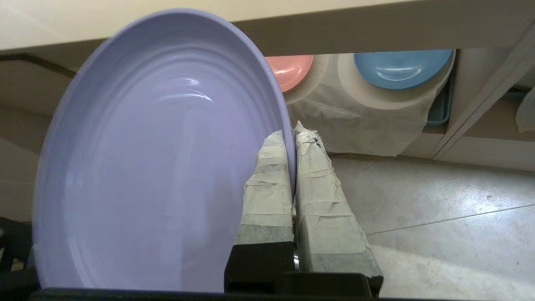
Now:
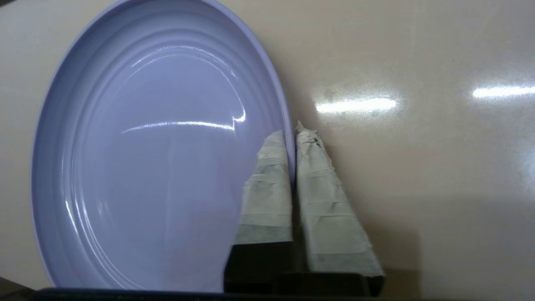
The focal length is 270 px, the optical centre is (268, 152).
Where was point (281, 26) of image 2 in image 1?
out of view
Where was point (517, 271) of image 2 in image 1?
out of view
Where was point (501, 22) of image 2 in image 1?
out of view
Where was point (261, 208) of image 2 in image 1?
moved
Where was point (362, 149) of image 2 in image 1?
out of view
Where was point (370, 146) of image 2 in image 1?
out of view
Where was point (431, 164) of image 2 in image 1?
out of view
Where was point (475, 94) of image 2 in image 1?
out of view
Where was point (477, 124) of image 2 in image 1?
out of view
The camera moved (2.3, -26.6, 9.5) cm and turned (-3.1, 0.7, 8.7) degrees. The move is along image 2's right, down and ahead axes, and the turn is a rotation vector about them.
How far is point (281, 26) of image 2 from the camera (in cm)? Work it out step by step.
Same point in image 1: out of view, so can't triangulate
Depth by eye ~ 14.6 cm
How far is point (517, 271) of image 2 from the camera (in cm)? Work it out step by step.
Same point in image 1: out of view, so can't triangulate
Depth by eye ~ 10.0 cm
